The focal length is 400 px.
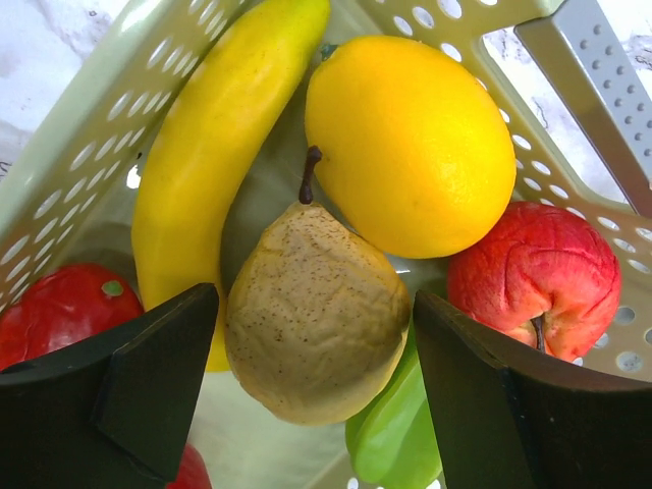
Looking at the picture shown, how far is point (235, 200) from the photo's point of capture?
0.557ft

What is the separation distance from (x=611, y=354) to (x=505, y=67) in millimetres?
132

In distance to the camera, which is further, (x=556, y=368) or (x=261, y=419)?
(x=261, y=419)

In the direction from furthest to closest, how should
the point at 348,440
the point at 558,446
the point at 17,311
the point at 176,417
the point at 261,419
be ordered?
the point at 261,419, the point at 348,440, the point at 17,311, the point at 176,417, the point at 558,446

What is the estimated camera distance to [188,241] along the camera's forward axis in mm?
137

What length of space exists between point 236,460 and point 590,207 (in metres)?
0.219

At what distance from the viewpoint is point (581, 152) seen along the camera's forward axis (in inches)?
7.84

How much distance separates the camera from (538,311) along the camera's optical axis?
0.147m

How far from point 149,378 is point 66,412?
0.030m

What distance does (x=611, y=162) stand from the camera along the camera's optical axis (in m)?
0.119

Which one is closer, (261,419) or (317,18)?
(317,18)

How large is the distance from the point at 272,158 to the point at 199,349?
81mm

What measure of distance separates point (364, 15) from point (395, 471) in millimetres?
195

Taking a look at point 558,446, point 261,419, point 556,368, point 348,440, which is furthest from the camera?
point 261,419

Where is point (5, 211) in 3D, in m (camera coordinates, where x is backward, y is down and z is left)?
(-0.081, -0.008, 0.067)

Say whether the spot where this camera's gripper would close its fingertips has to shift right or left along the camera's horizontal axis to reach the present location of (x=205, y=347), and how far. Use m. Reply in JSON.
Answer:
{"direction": "left", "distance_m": 0.036}

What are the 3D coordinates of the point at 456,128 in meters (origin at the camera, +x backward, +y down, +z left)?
(-0.114, -0.035, -0.037)

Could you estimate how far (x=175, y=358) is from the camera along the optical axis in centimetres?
11.2

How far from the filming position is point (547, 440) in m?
0.058

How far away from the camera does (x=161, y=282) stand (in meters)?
0.139

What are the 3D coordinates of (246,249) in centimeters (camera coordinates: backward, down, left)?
(-17.9, 0.0, 3.7)

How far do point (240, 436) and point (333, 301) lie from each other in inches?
5.47

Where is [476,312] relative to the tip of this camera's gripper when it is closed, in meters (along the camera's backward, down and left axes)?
(-0.006, 0.006, -0.064)

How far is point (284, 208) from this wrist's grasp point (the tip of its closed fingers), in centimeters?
4.7

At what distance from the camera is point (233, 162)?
132 millimetres

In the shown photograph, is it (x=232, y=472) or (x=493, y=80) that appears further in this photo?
(x=232, y=472)

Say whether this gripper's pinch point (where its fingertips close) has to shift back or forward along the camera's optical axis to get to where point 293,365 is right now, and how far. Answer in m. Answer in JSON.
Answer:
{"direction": "back", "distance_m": 0.026}
